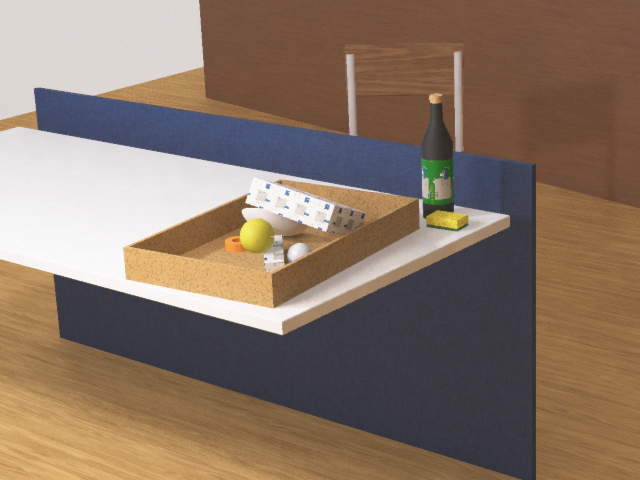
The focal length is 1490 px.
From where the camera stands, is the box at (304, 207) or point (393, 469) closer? the box at (304, 207)
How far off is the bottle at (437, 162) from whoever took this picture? 355 centimetres
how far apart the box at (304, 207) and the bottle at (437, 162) 43 centimetres
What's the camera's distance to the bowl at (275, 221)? 342 centimetres
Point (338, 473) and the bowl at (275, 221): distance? 90 centimetres
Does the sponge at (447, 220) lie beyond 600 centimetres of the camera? nope
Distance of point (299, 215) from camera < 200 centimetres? nope
